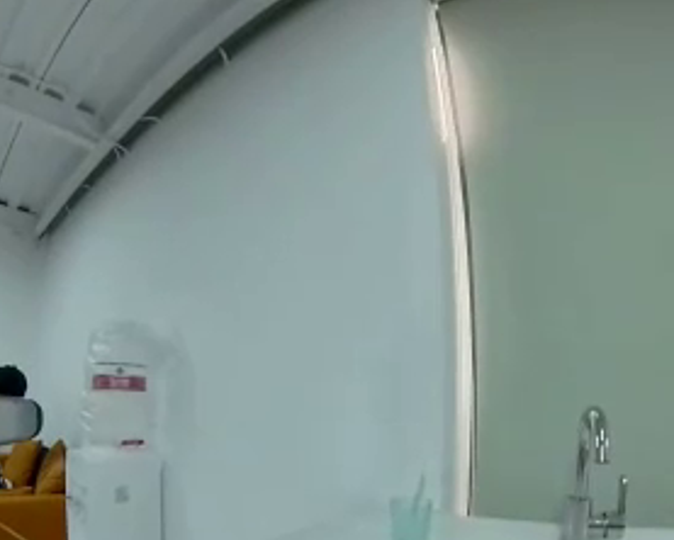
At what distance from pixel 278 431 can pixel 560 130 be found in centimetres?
109.8

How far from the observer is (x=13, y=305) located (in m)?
3.02

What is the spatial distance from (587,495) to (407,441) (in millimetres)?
364

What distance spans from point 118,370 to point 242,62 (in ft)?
4.79

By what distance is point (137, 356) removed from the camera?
123.5 centimetres

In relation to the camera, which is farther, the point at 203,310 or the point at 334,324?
the point at 203,310

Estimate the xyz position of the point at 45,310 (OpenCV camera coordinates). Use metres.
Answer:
(-2.611, 0.218, 2.821)

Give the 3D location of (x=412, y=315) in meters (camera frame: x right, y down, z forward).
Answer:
(0.165, 0.095, 0.792)

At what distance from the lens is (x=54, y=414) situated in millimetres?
2106

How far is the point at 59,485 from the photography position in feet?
4.51

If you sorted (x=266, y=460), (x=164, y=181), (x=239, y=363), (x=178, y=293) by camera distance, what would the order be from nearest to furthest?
(x=266, y=460)
(x=239, y=363)
(x=178, y=293)
(x=164, y=181)

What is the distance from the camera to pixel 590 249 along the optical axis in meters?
0.77

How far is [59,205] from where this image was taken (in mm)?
2927

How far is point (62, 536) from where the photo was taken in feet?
4.04

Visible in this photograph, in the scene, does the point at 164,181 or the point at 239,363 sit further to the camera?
the point at 164,181

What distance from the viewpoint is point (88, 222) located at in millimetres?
2466

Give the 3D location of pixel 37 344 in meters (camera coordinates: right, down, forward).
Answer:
(-2.754, 0.523, 2.810)

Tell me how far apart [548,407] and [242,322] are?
2.873ft

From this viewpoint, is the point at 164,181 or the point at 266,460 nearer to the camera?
the point at 266,460

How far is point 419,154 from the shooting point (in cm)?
92.4

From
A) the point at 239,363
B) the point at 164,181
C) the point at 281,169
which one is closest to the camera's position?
the point at 239,363

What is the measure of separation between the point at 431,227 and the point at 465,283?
0.599 feet

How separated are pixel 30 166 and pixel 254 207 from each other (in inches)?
107.66
